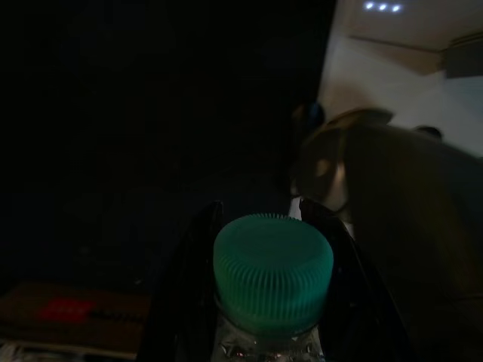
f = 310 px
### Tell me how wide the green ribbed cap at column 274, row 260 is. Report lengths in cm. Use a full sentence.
Side to side, the width of the green ribbed cap at column 274, row 260 is about 2.7 centimeters.

